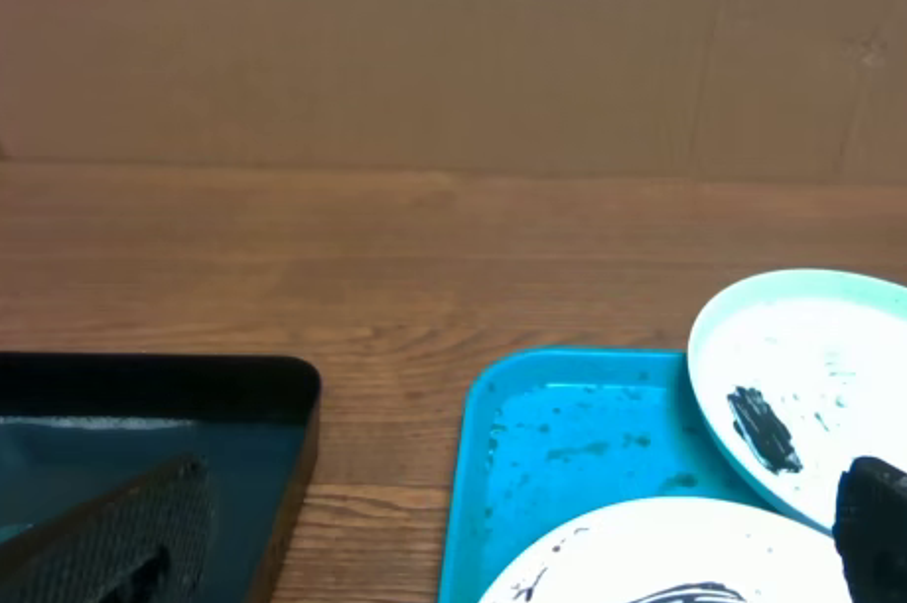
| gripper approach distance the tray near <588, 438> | 18 cm |
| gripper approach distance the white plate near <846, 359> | 22 cm |
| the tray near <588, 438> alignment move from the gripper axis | right: 3 cm / down: 15 cm |
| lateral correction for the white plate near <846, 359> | right |
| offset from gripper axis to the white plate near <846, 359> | right: 18 cm / down: 13 cm |
